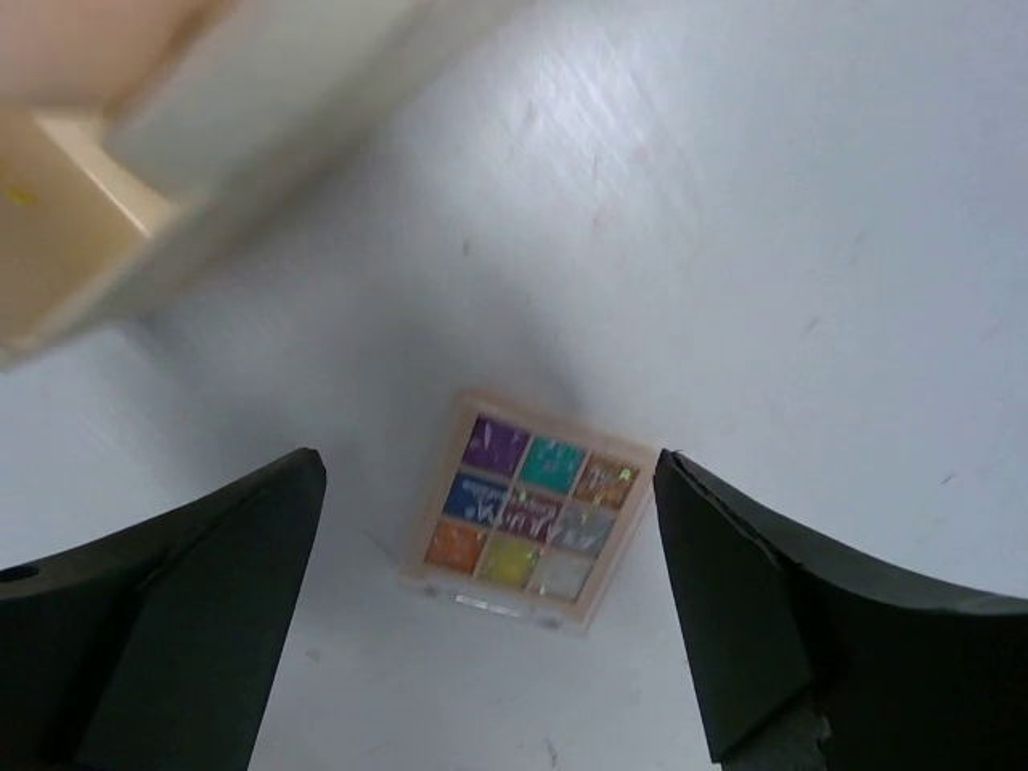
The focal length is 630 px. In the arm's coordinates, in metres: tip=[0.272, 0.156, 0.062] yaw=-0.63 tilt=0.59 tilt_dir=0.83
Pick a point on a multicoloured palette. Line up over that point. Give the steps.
Multicoloured palette: pixel (537, 501)
Spot straight below the gripper: (482, 403)
Gap right in the picture ≈ 0.018 m
Gap up in the picture ≈ -0.033 m
Picture right, in the arm's axes = (cos(yaw), sin(yaw)) = (cos(-0.63), sin(-0.63)) = (0.808, -0.589)
Picture up, in the arm's axes = (-sin(yaw), cos(yaw)) = (0.589, 0.808)
Move = gap right · picture right + gap up · picture up = 0.018 · (0.808, -0.589) + (-0.033) · (0.589, 0.808) = (-0.005, -0.037) m
Goal = tip + move = (0.272, 0.156) + (-0.005, -0.037) = (0.267, 0.119) m
Length of the move = √((-0.005)² + (-0.037)²) = 0.037 m
Already lined up (within 0.02 m)? 0.037 ≥ 0.02, so no
